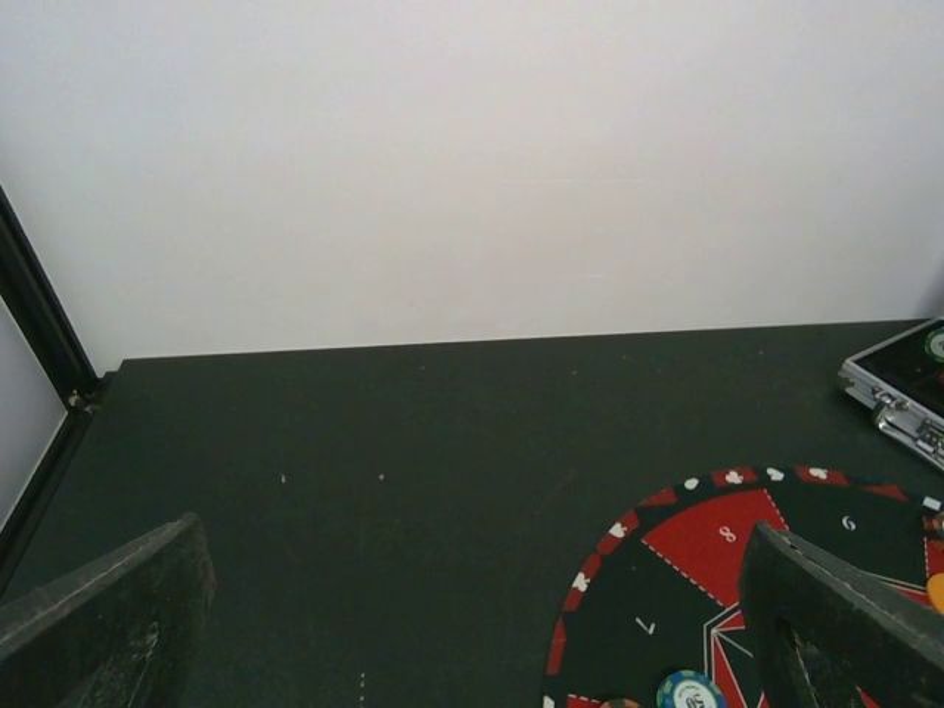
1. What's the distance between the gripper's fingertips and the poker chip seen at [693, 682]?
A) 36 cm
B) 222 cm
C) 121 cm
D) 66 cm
A
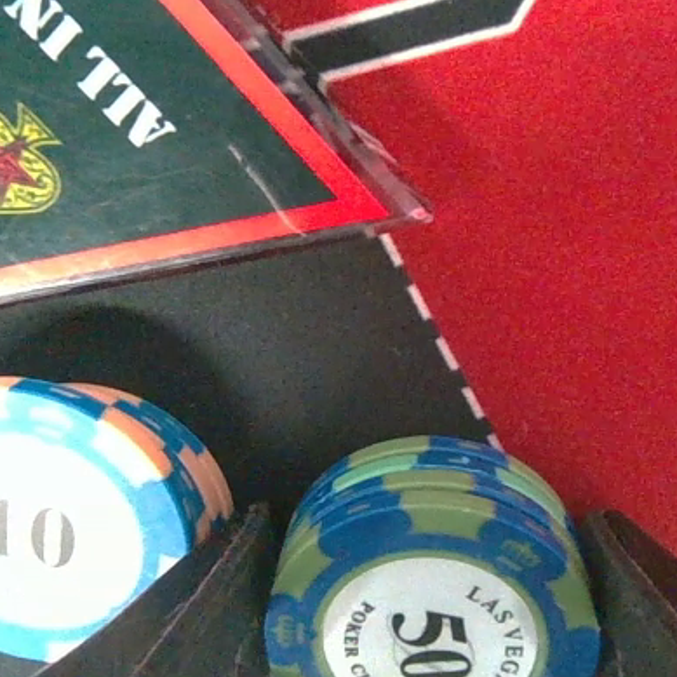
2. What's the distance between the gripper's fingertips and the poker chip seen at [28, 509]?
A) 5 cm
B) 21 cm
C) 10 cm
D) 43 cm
A
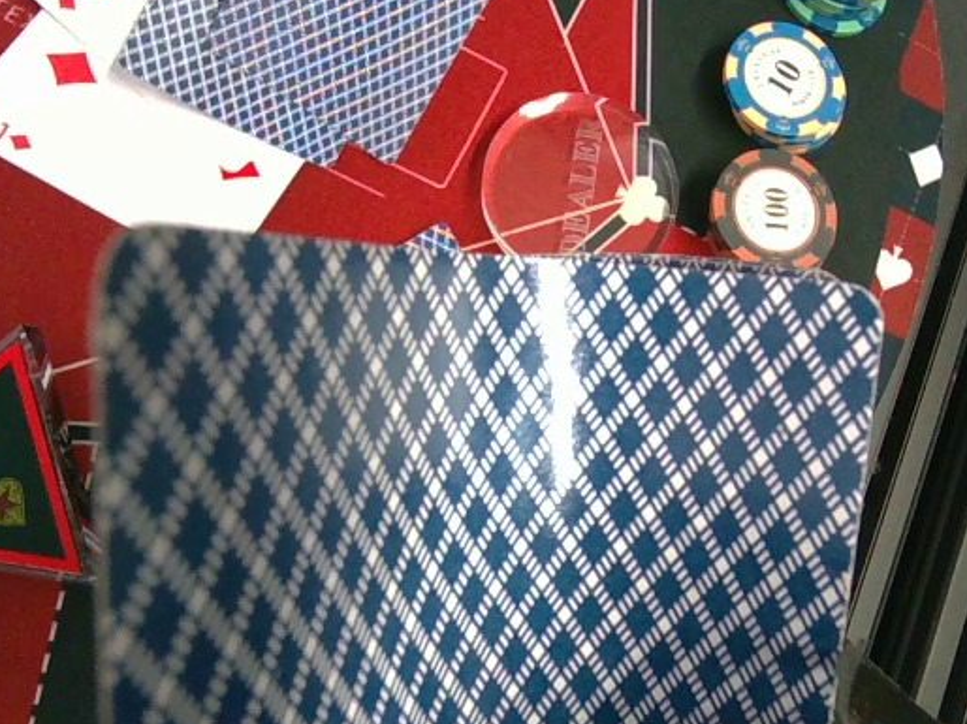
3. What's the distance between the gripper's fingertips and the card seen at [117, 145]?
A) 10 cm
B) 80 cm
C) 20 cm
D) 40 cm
C
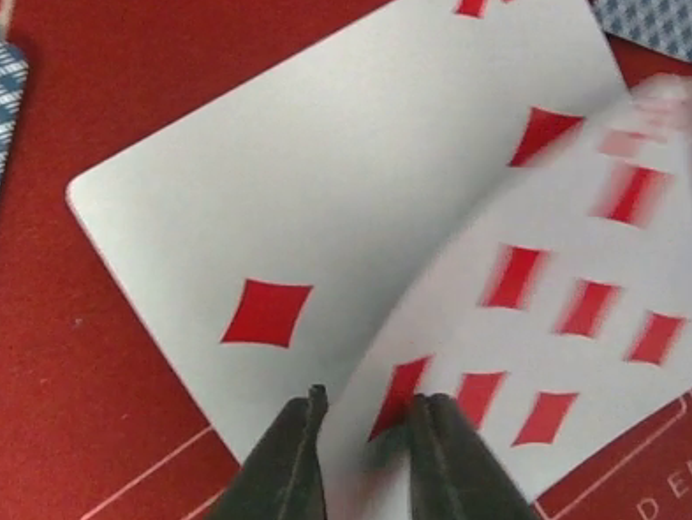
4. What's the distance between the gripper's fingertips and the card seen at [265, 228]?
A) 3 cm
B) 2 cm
A
